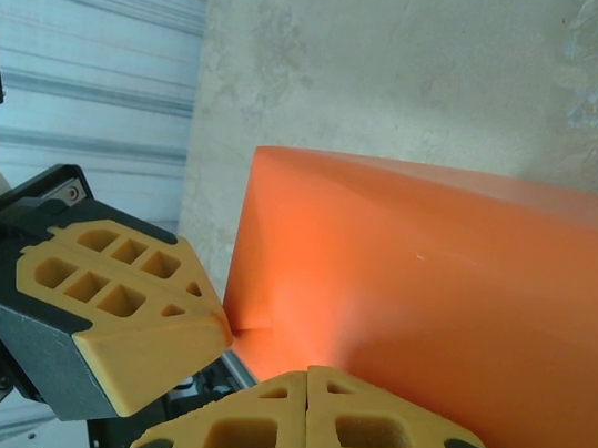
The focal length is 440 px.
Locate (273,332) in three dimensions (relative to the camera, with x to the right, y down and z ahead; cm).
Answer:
(-0.7, 3.0, 11.9)

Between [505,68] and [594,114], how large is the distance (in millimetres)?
54

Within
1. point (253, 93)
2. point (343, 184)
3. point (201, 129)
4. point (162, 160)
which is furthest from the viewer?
point (162, 160)

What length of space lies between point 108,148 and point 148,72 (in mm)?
119

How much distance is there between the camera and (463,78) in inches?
9.78

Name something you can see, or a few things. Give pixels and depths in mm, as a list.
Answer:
- paper [455, 301]: 70 mm

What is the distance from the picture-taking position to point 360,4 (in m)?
0.33

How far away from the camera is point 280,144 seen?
0.42 metres

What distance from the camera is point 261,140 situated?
0.45 m

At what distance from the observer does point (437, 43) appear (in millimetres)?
264

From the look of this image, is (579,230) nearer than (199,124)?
Yes

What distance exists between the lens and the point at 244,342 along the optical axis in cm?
13.6

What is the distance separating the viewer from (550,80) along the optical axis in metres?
0.21

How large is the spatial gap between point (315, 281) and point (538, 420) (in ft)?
0.18

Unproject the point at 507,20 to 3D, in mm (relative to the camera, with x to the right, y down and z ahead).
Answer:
(109, -107, 227)

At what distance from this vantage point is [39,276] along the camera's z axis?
129 millimetres

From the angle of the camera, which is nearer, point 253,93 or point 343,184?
point 343,184

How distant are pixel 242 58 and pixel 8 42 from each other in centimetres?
28.7
